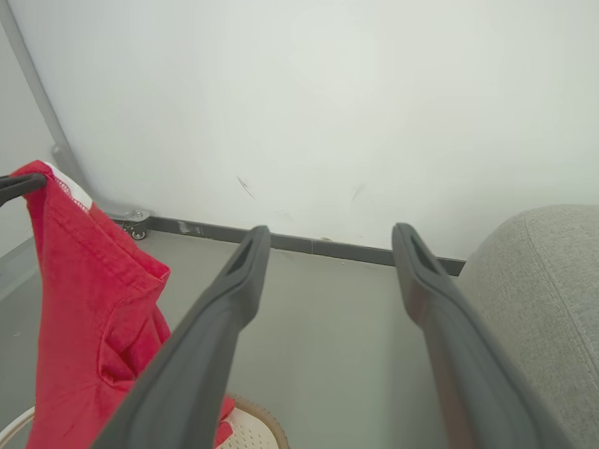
**Question:** Between the point at (374, 100) and the point at (16, 411), what's the distance (cm)? Reply in plain English.
**Answer:** Around 85.3 centimeters, point to point.

**Question:** Is the distance from the camera to the point at (73, 156) greater than the distance to the point at (318, 181)? Yes or no?
**Answer:** Yes

**Question:** Is it the case that the point at (16, 411) lies farther from the camera than the point at (40, 17)? Yes or no?
**Answer:** No

**Question:** Seen from the camera, which is farther off, the point at (510, 149) or the point at (138, 45)? Reply in plain English.
**Answer:** My answer is the point at (138, 45).

**Question:** Is distance camera to the point at (374, 100) smaller than 20 centimeters? Yes or no?
**Answer:** No

**Question:** Could you tell me how far apart the point at (40, 17) and the point at (138, 45) really are (cm)? Reply in plain English.
**Answer:** About 24.6 centimeters apart.

**Question:** For the log: distance between the point at (318, 181) and the point at (510, 149) (cm)? Reply in plain English.
**Answer:** The distance is about 38.2 centimeters.

